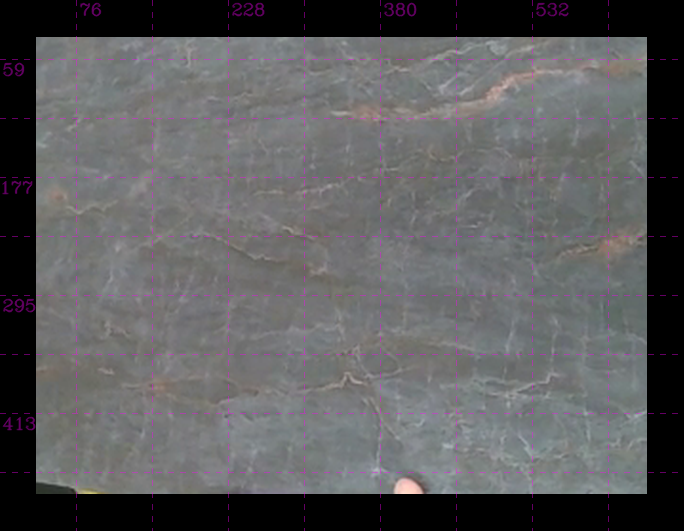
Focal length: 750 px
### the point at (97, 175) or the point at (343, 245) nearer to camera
The point at (343, 245).

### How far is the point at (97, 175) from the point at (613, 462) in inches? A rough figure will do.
Approx. 15 inches.

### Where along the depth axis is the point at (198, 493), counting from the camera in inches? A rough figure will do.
Approx. 16 inches.

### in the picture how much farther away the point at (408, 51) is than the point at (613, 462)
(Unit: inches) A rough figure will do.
Approx. 5 inches.

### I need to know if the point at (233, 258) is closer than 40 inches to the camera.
Yes.

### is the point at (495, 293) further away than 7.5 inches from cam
Yes.

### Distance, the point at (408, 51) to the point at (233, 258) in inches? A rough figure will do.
Approx. 6 inches.

